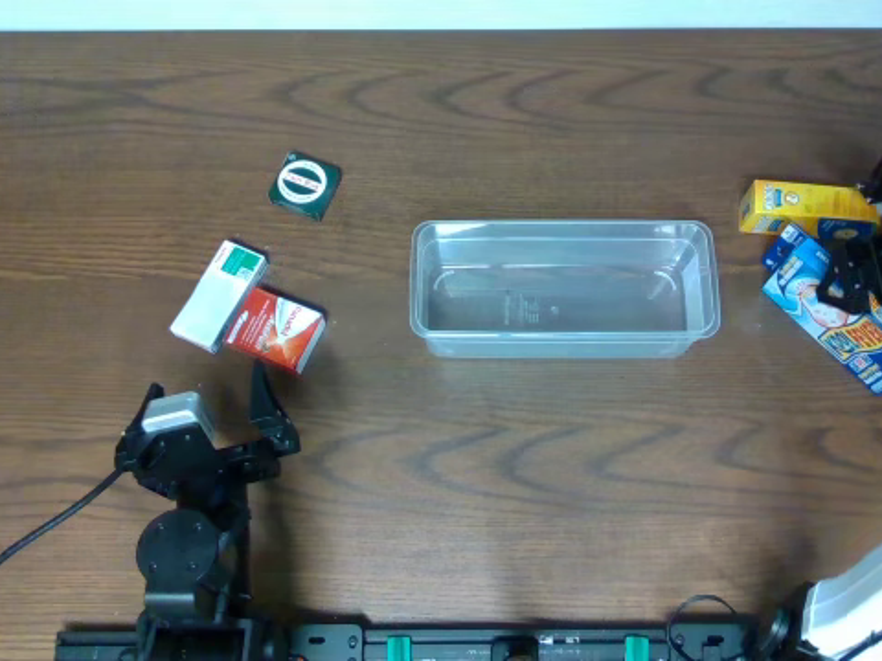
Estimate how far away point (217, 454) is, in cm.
69.3
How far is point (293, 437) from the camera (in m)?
0.73
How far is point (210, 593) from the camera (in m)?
0.61
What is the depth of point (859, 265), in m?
0.77
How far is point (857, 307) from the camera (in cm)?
76.7
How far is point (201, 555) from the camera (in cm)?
58.6
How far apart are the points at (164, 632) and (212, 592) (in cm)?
6.9
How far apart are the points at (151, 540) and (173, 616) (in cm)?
5.9
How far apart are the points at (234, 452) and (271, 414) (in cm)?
4.2
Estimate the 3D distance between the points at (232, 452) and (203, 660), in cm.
15.8
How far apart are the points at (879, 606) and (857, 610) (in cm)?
2.5
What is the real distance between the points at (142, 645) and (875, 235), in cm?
70.4
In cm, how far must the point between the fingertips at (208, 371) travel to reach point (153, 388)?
4.9
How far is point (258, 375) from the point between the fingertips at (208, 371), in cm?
5.6
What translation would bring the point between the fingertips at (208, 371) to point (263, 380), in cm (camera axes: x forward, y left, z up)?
-2.8, -5.7, -0.7
